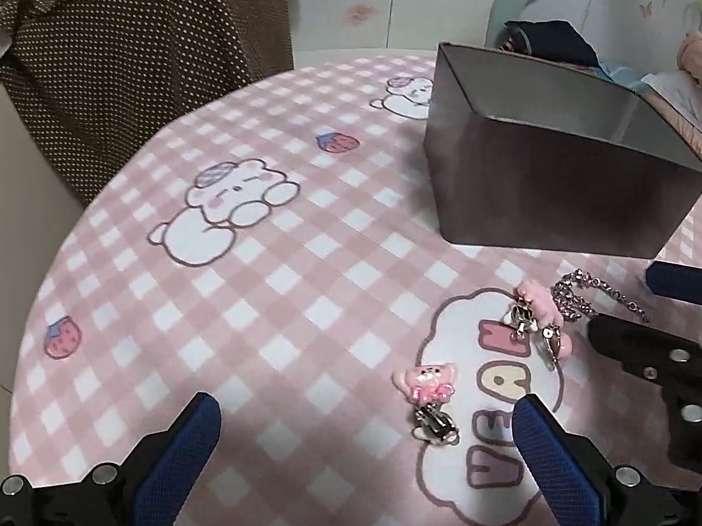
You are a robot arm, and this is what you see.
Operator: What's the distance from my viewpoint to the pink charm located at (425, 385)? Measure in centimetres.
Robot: 12.6
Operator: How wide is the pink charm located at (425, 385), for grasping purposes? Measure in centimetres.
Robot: 2.0
